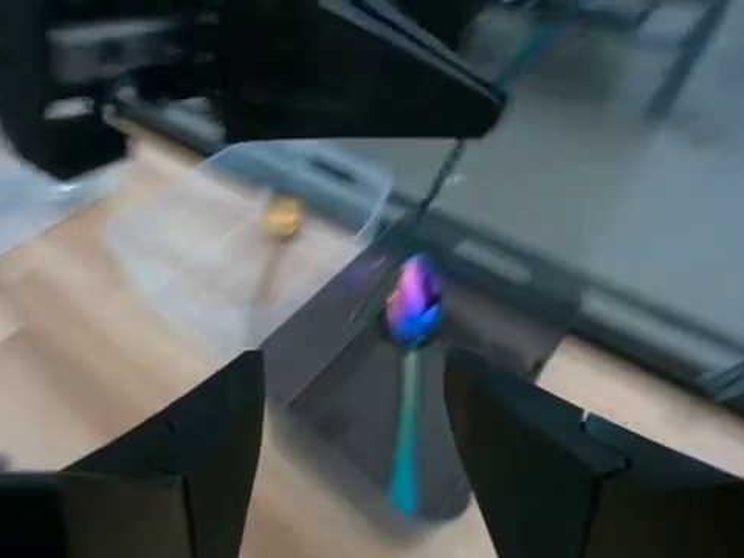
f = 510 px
Query: What is the current distance between the fingertips and the iridescent spoon located at (413, 312)? Reply in plain English.
Result: My estimate: 27.7 centimetres.
